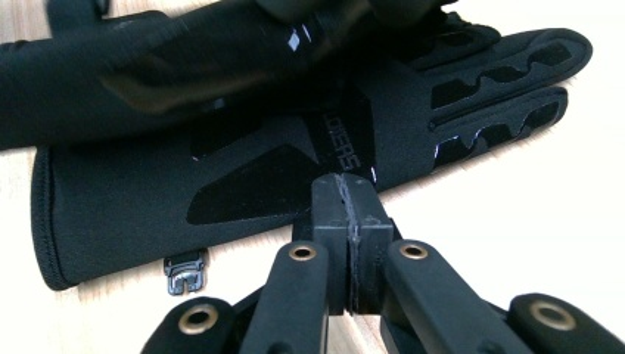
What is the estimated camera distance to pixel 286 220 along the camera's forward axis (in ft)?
0.405

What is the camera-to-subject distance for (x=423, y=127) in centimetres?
14.4

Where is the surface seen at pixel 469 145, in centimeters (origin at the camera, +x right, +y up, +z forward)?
(7.1, 1.4, 14.4)

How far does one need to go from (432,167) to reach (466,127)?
27 millimetres

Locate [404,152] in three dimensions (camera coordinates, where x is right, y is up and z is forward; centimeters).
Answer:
(4.0, 1.0, 13.8)

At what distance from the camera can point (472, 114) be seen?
14.8 cm

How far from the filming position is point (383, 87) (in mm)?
156

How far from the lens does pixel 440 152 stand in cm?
14.0

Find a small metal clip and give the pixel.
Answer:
[183, 275]

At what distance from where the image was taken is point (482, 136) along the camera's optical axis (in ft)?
0.476

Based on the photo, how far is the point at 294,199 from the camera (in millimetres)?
126

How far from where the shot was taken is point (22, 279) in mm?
125
